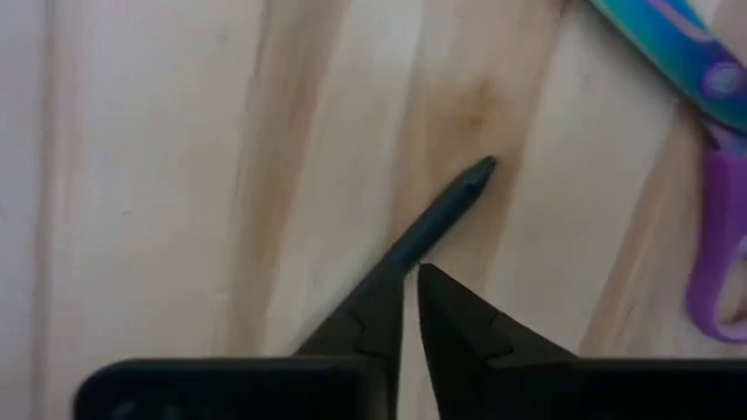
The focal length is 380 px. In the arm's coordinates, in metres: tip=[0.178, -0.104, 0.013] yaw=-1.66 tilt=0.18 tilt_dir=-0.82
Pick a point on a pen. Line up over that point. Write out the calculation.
Pen: pixel (449, 210)
Where the gripper would land: (400, 260)
Offset right in the image ≈ 0.014 m
Offset up in the image ≈ 0.018 m
Image right, in the arm's axes = (cos(yaw), sin(yaw)) = (cos(-1.66), sin(-1.66)) = (-0.089, -0.996)
Image up, in the arm's axes = (-sin(yaw), cos(yaw)) = (0.996, -0.089)
Move = offset right × image right + offset up × image up = 0.014 × (-0.089, -0.996) + 0.018 × (0.996, -0.089) = (0.017, -0.016) m
New position = tip + move = (0.178, -0.104) + (0.017, -0.016) = (0.195, -0.120) m
Distance to move = √(0.017² + (-0.016)²) = 0.023 m
Lined up to begin with (within 0.02 m)? 0.023 ≥ 0.02, so no
